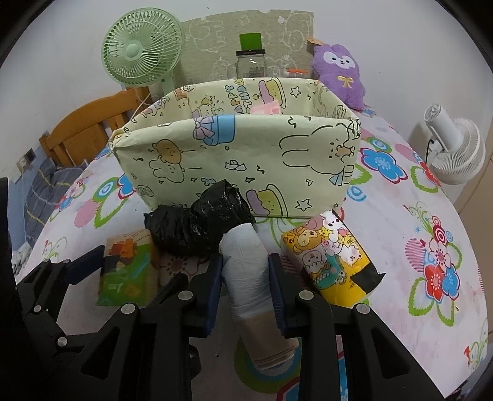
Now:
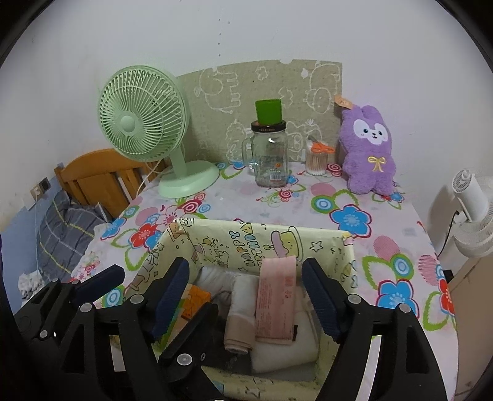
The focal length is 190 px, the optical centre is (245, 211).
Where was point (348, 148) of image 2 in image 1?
[320, 72]
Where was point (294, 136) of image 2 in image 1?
[272, 69]
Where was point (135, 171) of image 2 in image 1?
[124, 114]
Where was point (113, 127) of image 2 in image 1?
[117, 56]
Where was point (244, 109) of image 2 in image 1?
[228, 48]
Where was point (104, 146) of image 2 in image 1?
[95, 98]
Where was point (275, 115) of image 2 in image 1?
[255, 44]
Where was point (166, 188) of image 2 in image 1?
hidden
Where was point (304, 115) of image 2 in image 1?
[281, 52]
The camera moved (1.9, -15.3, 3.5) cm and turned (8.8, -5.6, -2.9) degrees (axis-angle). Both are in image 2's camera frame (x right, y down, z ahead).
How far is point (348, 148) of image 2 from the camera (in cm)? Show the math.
Match in image 1: (320, 72)
Lens distortion: too large to triangulate
Depth ≈ 36.4 cm
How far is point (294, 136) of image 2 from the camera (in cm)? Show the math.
Match in image 1: (272, 69)
Lens distortion: too large to triangulate
Depth ≈ 47.1 cm
